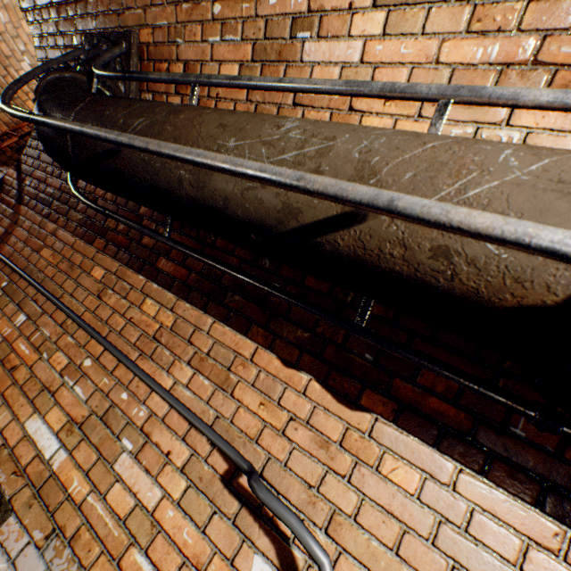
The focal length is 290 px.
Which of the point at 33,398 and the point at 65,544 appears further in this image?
the point at 33,398

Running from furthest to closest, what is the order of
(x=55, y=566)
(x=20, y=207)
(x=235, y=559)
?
(x=20, y=207) > (x=55, y=566) > (x=235, y=559)

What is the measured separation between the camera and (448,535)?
964mm

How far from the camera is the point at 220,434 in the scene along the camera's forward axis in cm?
128

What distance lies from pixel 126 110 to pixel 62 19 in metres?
2.23

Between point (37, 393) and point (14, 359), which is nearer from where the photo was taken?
point (37, 393)

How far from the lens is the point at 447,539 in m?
0.96

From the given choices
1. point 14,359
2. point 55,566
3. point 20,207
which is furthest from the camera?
point 20,207

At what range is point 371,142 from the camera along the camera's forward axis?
70 centimetres

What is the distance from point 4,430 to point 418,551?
208 cm

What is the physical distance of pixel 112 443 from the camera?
141 centimetres

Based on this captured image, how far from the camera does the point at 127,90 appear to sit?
2.04m

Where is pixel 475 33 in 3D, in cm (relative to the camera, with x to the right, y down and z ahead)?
(68, -91, 103)

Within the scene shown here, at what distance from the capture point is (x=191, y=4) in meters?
1.64

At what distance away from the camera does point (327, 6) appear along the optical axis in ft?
4.14

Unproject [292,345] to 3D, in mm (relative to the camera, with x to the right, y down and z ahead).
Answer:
(32, 291, 1382)

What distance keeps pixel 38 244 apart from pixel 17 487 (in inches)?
75.1

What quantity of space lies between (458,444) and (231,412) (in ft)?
3.08

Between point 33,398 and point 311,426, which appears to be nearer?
point 311,426

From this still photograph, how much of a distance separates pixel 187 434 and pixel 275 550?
58 cm

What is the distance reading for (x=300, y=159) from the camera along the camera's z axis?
75 centimetres

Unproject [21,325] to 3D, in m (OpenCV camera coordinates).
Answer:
(-1.85, 0.28, 2.00)

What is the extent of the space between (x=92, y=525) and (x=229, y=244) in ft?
4.70
